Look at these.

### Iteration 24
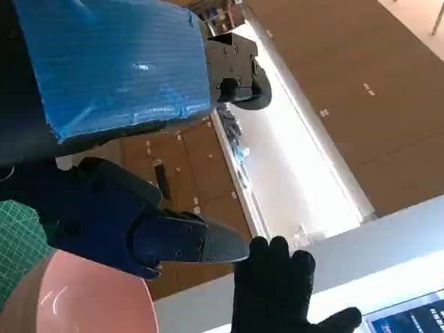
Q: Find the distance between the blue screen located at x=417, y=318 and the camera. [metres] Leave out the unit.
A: 0.89
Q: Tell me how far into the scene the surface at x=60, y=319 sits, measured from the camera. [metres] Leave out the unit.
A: 0.30
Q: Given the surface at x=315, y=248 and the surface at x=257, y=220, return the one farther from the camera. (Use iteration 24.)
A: surface at x=257, y=220

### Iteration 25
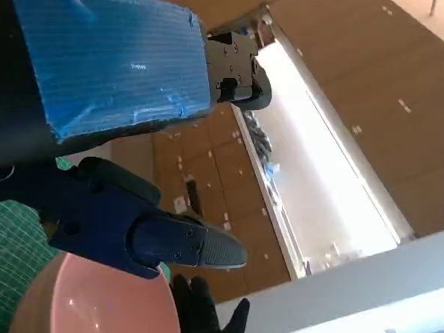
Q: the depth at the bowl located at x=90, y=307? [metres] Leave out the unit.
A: 0.32
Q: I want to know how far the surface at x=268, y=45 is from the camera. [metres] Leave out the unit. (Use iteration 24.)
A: 2.56

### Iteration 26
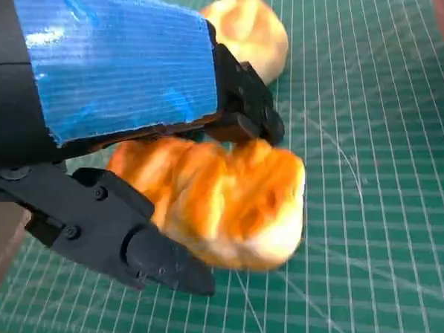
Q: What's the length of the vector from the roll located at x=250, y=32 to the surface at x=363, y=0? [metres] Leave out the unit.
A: 0.13
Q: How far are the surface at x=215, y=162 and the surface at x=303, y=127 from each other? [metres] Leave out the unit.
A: 0.09
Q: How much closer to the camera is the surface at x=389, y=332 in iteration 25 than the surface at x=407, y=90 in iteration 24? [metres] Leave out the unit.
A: 0.94
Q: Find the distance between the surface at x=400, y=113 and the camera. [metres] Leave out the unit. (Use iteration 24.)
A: 1.75
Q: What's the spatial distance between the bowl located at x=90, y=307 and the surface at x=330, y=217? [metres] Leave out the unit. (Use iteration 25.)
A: 1.95
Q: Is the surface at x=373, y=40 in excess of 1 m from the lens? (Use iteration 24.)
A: yes
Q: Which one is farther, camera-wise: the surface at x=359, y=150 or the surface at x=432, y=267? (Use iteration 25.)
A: surface at x=359, y=150
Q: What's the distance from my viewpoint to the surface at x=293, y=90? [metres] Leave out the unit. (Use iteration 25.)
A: 2.76
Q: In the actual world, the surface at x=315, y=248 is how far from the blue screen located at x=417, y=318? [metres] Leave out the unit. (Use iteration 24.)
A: 0.35
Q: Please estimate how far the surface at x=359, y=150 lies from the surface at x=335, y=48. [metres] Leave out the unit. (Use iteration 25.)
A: 1.05
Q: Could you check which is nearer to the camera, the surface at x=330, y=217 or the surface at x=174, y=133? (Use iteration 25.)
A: surface at x=330, y=217
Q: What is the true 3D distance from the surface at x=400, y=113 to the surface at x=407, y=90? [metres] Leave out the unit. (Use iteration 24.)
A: 0.19
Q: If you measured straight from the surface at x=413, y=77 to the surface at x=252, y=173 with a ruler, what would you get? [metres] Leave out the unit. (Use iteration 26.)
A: 0.15
